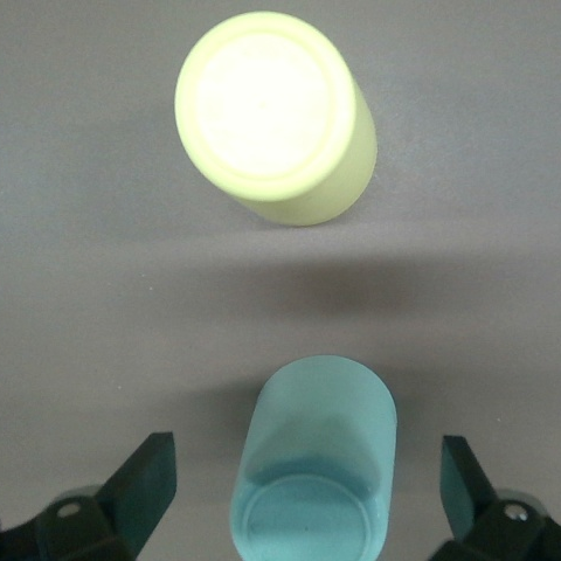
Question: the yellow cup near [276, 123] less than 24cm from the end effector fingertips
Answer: Yes

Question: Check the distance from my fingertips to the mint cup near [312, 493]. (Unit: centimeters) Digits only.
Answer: 1.7

